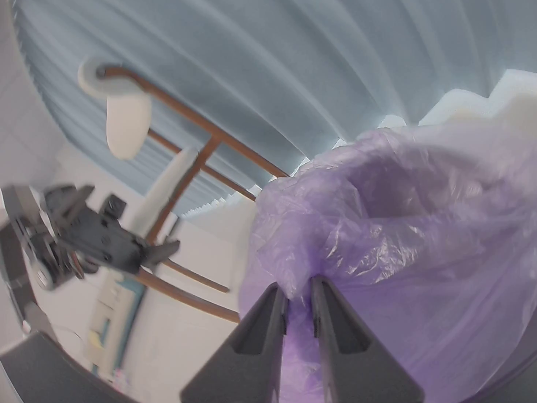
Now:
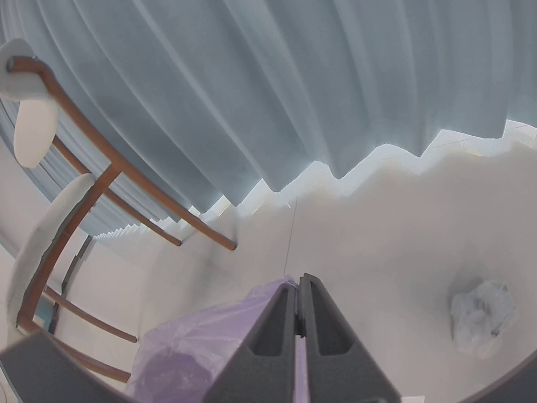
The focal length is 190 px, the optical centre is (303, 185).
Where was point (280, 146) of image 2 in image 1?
[355, 103]
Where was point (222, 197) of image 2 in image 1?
[305, 159]
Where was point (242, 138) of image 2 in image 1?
[320, 100]
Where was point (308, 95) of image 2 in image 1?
[374, 51]
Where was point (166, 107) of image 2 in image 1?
[248, 85]
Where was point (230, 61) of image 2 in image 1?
[299, 35]
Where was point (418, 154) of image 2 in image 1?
[486, 95]
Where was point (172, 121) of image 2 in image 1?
[255, 97]
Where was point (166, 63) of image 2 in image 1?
[240, 48]
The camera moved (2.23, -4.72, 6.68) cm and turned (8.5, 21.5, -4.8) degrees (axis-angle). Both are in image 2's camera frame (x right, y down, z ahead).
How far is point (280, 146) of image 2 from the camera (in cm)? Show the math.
Same point in image 1: (355, 103)
Lens distortion: small
Without the rotation = (355, 103) rotated by (-8.5, -21.5, 4.8) degrees = (287, 138)
Disparity in y = 138 − 146 = -8 px, too small to triangulate
Depth ≈ 51.5 cm
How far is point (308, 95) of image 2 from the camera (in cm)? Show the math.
Same point in image 1: (374, 51)
Lens distortion: too large to triangulate
Depth ≈ 35.0 cm
